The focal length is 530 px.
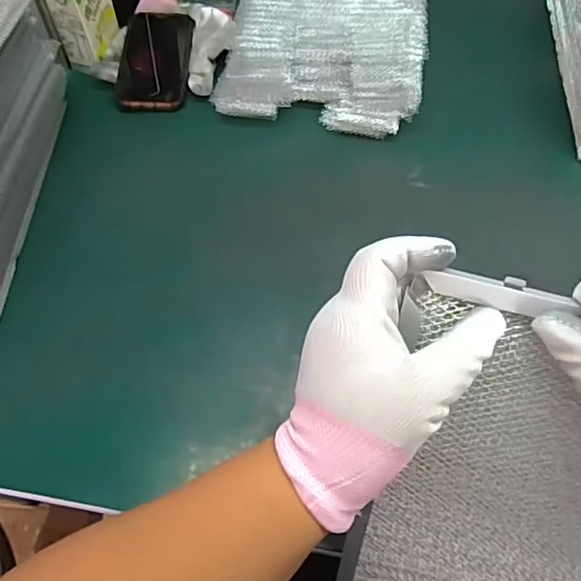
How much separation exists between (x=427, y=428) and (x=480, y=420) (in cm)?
7.0

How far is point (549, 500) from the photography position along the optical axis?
0.318 meters

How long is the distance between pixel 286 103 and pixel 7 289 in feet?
1.134

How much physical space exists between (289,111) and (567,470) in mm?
467

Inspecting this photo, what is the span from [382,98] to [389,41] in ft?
0.191

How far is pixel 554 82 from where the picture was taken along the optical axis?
0.656m

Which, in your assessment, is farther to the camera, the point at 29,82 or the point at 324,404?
the point at 29,82

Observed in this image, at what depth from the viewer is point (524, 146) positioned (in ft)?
1.996

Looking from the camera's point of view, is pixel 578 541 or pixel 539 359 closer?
pixel 539 359

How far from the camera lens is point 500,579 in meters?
0.354

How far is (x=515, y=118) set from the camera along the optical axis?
0.633 metres

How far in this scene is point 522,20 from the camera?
0.733m

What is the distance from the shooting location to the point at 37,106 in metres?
0.545

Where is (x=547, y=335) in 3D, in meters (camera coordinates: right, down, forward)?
(0.124, 0.021, 0.258)

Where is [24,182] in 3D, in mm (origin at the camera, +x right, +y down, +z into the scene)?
(-265, -108, 531)

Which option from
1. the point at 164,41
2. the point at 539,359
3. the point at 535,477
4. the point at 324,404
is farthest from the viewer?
the point at 164,41

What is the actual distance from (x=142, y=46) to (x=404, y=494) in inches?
28.59

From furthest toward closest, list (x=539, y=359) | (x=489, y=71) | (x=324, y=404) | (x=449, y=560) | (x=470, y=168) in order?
(x=489, y=71) → (x=470, y=168) → (x=449, y=560) → (x=539, y=359) → (x=324, y=404)

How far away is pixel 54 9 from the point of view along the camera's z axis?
60.5cm

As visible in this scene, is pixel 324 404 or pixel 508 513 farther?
pixel 508 513

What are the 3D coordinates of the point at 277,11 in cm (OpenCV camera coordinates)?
(-1.4, -31.1, 59.0)

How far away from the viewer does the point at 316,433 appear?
25.3 centimetres

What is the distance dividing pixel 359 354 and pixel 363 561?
20.3 centimetres
